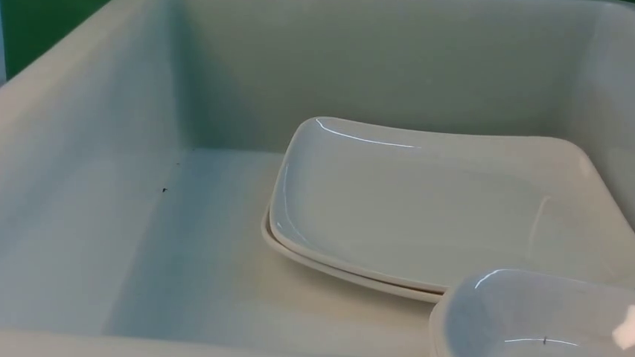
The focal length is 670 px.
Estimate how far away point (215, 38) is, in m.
0.548
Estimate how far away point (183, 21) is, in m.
0.537
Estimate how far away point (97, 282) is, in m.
0.370
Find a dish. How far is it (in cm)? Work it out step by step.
Pixel: (416, 208)
Opposite edges: (273, 194), (630, 227)
Size in the image = sqrt((630 - 273)^2 + (227 - 194)^2) = 359 px
Actual size: about 23.6 cm
Distance from the camera = focal length * actual size / size in the image = 670 * 23.6 / 359 = 44.0 cm
